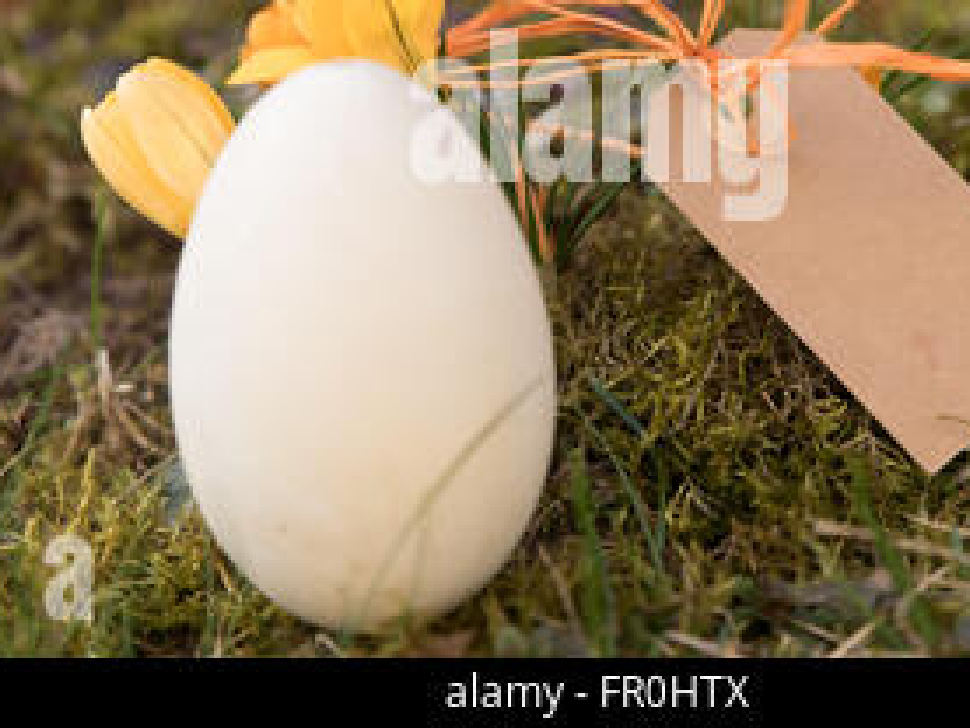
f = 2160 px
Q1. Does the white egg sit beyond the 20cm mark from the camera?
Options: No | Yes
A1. Yes

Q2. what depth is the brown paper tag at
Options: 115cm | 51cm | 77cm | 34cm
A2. 34cm

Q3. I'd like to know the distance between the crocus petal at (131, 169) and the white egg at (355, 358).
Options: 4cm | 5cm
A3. 5cm

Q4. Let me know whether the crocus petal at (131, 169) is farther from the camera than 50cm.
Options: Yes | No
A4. No

